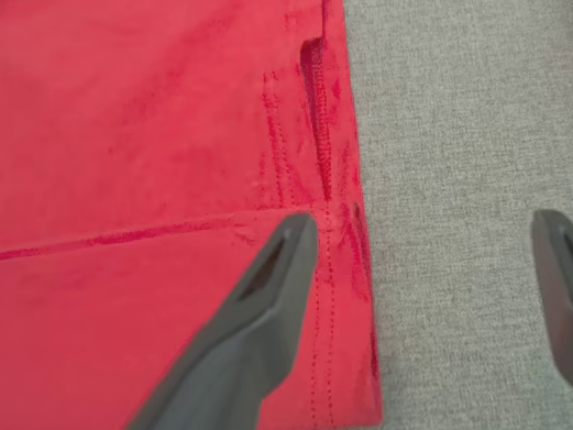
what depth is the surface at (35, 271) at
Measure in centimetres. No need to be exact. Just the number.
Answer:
20
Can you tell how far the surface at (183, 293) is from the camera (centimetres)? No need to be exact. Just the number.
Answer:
19
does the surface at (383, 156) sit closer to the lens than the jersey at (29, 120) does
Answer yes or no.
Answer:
Yes
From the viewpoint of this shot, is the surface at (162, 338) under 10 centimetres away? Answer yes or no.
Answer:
No
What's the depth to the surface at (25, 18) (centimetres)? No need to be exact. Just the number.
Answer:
27
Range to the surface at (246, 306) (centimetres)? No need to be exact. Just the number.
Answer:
9
